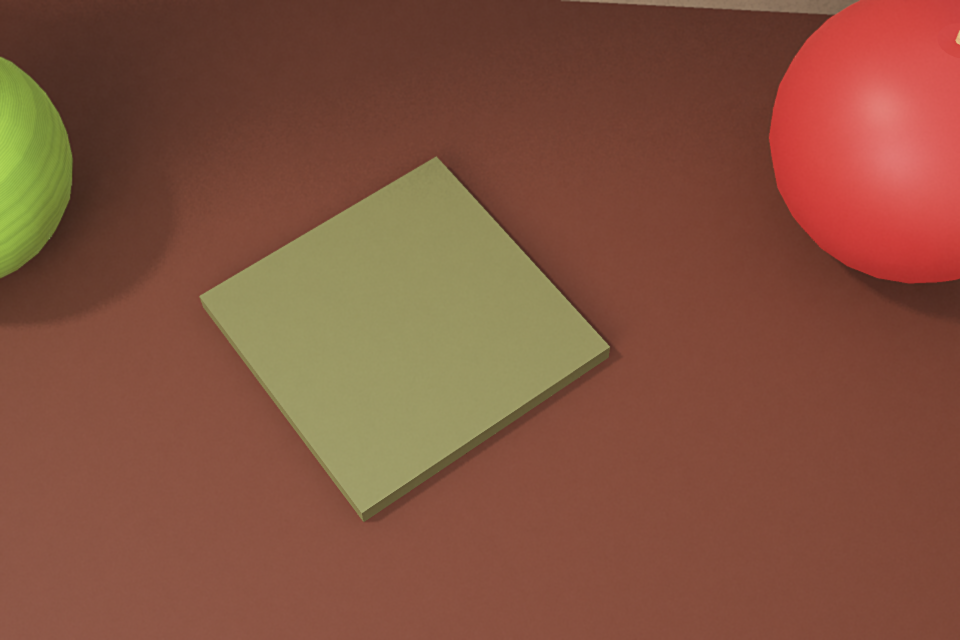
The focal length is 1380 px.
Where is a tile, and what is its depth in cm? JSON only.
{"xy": [402, 334], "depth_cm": 36.0}
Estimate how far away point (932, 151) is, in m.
0.319
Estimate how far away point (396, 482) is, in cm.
33.9
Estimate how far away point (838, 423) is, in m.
0.352
